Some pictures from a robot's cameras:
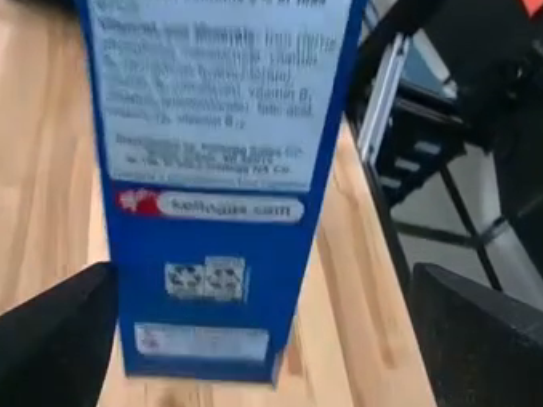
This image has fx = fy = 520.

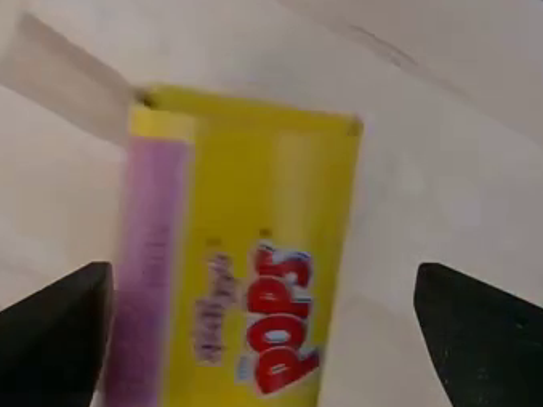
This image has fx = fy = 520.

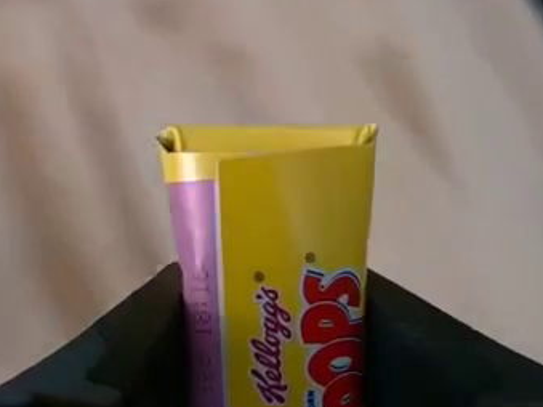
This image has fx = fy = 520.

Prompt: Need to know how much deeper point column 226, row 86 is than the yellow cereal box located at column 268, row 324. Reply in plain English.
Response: Roughly 0.286 m.

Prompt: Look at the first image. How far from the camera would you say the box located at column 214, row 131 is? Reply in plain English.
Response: About 0.092 m.

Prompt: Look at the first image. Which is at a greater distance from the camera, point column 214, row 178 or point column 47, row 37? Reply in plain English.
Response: Probably point column 47, row 37.

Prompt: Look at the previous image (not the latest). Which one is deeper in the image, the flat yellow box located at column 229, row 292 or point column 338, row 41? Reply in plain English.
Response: Point column 338, row 41, by depth.

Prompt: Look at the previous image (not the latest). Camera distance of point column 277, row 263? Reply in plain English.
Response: Roughly 0.087 m from the viewpoint.

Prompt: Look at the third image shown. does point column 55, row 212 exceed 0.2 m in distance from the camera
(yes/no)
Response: yes

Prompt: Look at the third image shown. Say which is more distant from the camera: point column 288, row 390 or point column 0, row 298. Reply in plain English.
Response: The more distant is point column 0, row 298.

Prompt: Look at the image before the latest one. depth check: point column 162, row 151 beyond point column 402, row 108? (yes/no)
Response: no

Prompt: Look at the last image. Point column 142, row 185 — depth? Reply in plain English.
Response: About 0.348 m from the camera.

